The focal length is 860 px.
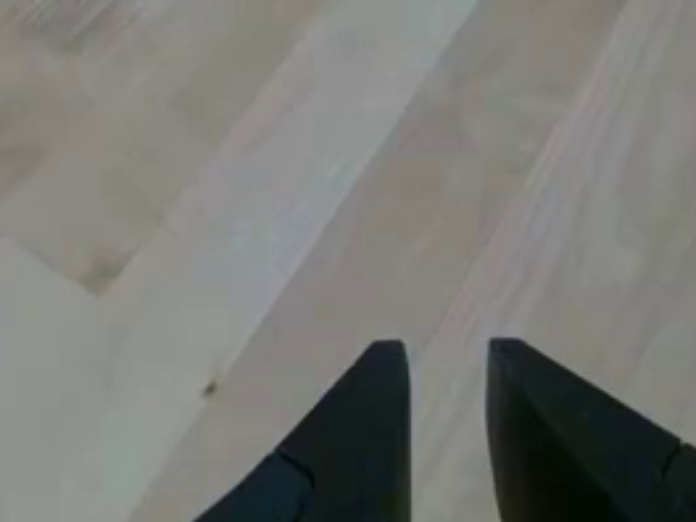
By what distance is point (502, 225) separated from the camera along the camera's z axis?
287 mm

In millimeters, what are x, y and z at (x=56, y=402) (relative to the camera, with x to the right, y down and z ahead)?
(-88, 43, 263)

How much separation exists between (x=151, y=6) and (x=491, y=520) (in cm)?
21.5

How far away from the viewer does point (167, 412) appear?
0.263 metres

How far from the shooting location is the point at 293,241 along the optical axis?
0.929 feet

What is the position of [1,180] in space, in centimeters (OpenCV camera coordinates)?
(-11.7, -2.7, 28.9)

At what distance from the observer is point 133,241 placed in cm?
28.2

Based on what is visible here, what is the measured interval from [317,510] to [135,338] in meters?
0.215

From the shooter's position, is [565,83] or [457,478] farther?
[565,83]

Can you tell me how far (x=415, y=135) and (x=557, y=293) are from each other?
0.073 m

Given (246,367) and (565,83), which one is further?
(565,83)

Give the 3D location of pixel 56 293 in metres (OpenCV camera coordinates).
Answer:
(-0.093, 0.010, 0.275)

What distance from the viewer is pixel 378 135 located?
298mm

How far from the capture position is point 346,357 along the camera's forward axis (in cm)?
27.0

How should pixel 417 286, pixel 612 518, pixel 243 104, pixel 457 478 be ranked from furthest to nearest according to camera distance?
1. pixel 243 104
2. pixel 417 286
3. pixel 457 478
4. pixel 612 518

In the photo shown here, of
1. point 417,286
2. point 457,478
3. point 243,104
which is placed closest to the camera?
point 457,478

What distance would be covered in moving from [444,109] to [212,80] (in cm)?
8.4

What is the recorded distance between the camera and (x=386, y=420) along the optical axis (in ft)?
0.268

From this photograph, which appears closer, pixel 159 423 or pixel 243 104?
pixel 159 423

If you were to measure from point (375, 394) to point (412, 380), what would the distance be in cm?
18.1

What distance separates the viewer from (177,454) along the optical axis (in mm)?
258

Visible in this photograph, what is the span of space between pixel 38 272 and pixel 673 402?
206 mm

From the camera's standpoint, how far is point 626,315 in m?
0.277
